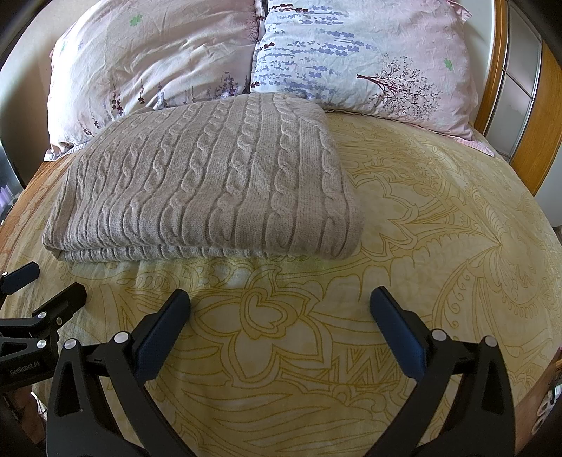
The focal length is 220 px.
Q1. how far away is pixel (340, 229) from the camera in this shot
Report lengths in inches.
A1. 4.0 inches

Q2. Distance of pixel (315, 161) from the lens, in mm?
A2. 131 millimetres

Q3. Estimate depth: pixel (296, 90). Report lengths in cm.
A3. 26.1 centimetres

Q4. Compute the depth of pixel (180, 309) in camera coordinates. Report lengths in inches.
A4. 3.8 inches

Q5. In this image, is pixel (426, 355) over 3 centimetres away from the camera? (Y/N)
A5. Y

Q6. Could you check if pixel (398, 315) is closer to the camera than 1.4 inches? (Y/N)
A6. N

